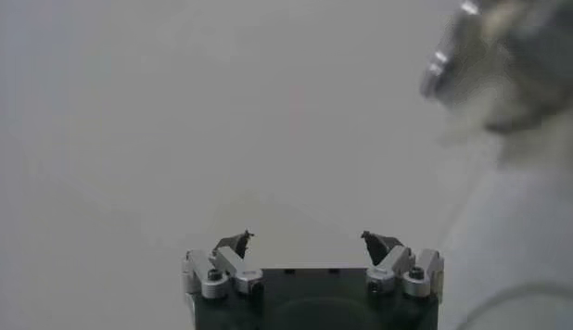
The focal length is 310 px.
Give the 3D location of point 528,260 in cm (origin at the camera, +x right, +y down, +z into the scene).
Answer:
(30.2, 11.9, 37.1)

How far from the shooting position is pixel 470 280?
453mm

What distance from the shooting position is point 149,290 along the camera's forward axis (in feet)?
1.916

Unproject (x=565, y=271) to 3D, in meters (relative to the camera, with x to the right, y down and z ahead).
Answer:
(0.302, 0.115, 0.322)

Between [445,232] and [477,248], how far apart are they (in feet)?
0.227

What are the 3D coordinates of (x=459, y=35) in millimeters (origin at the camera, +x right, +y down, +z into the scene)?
(222, -166, 387)

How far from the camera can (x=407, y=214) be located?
543 millimetres

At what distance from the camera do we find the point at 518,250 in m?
0.394

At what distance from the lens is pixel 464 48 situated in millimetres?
377

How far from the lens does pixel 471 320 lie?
1.340ft

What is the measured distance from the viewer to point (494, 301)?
38.9cm

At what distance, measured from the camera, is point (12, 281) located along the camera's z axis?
592mm

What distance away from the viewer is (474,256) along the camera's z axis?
0.474 meters
